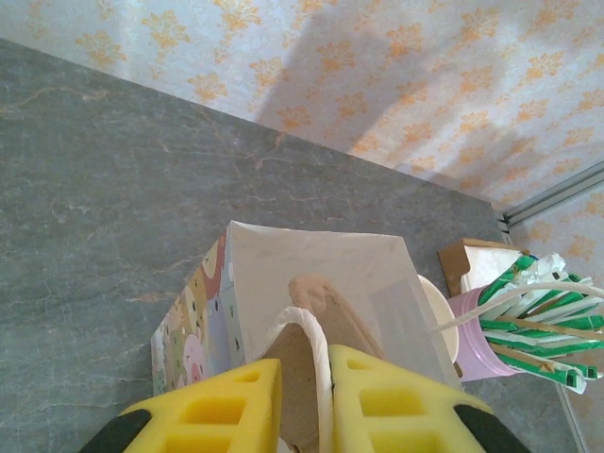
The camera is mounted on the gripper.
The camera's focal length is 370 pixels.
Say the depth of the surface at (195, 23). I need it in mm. Approximately 460 mm
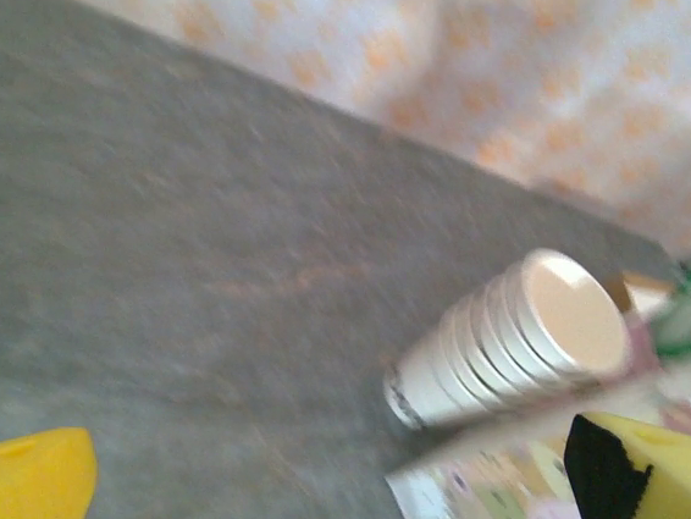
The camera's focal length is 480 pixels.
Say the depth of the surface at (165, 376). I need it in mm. Approximately 371 mm
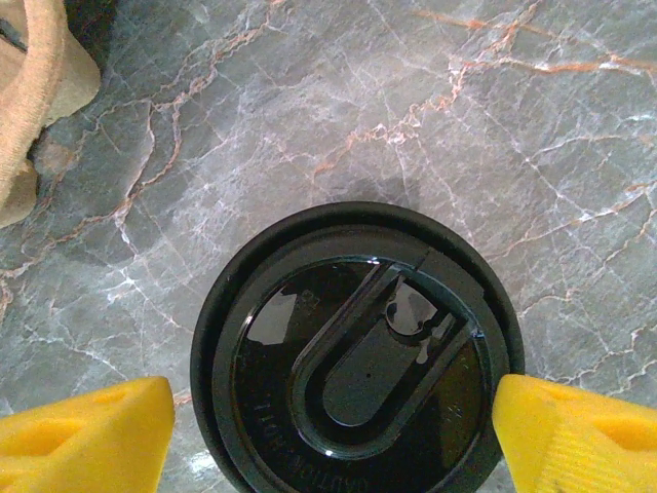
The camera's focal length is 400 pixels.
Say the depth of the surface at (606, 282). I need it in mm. Approximately 118 mm
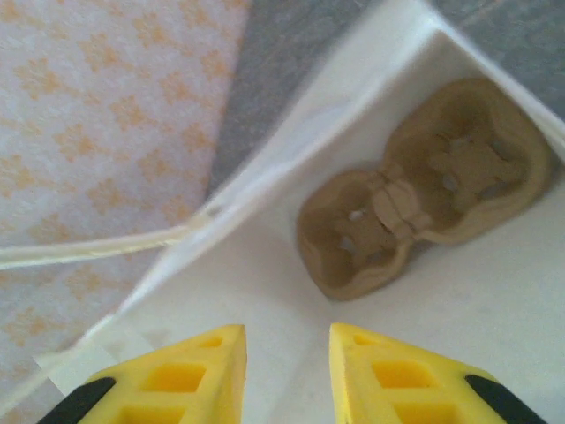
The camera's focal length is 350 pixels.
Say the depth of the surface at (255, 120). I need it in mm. Approximately 568 mm
